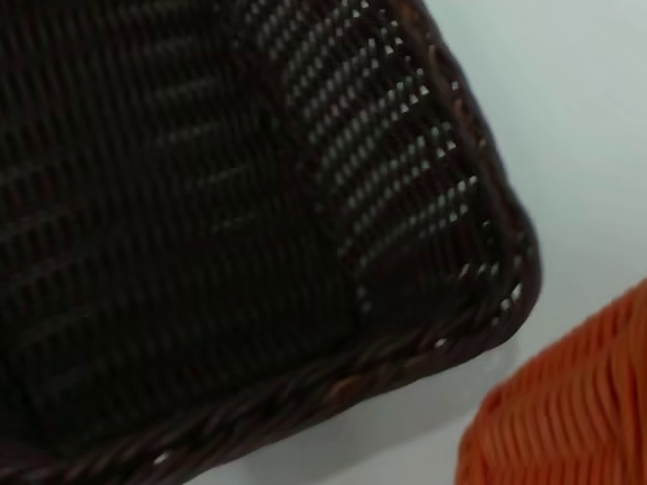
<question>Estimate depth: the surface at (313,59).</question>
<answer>About 39.2 centimeters.</answer>
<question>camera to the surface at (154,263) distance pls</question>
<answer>About 37.1 centimeters.</answer>
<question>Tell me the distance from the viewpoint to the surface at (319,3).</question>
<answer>About 38.4 centimeters.</answer>
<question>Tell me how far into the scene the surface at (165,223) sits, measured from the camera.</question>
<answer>About 37.9 centimeters.</answer>
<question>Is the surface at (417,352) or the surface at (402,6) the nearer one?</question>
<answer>The surface at (417,352).</answer>
